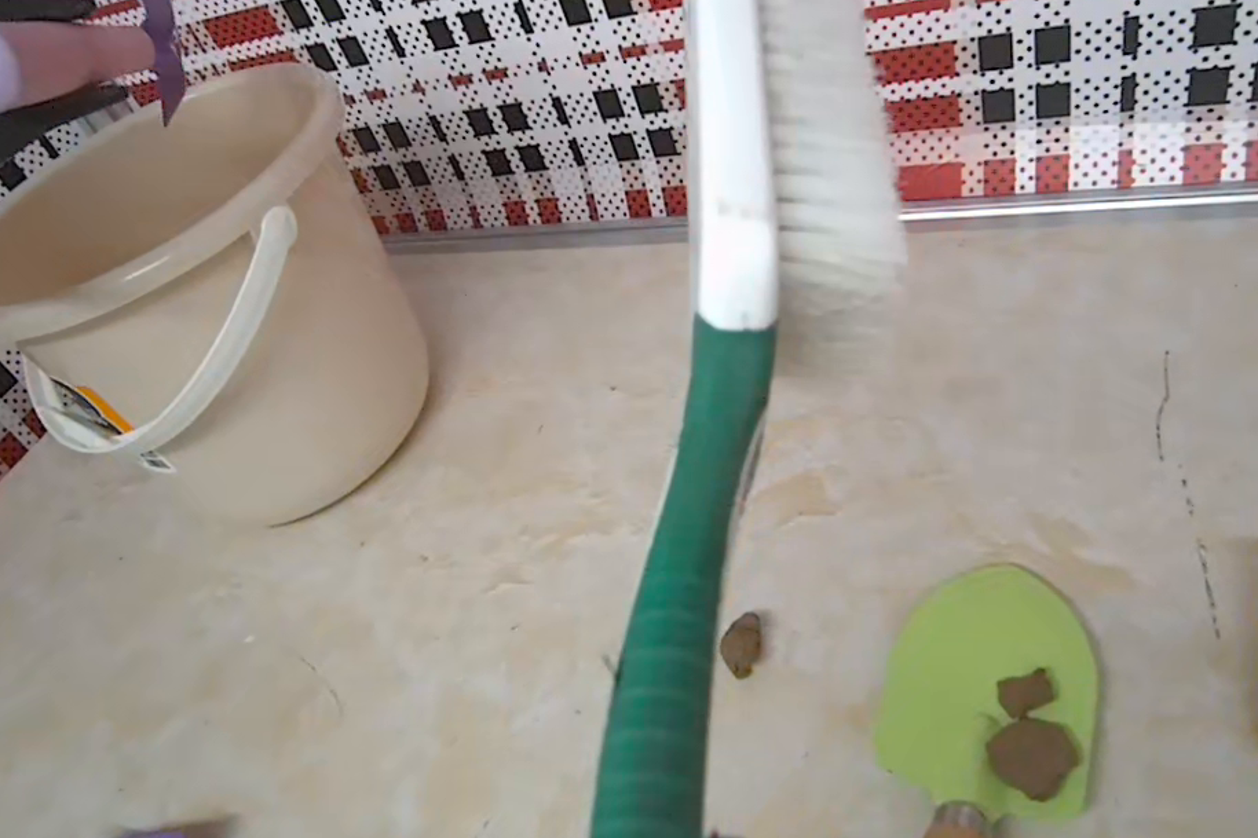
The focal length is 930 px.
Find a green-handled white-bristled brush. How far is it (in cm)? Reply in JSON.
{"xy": [673, 513], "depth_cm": 10.5}
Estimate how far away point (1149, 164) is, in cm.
55.3
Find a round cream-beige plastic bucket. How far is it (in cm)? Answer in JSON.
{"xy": [274, 359], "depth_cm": 45.9}
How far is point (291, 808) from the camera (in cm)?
41.1
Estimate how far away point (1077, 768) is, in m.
0.315
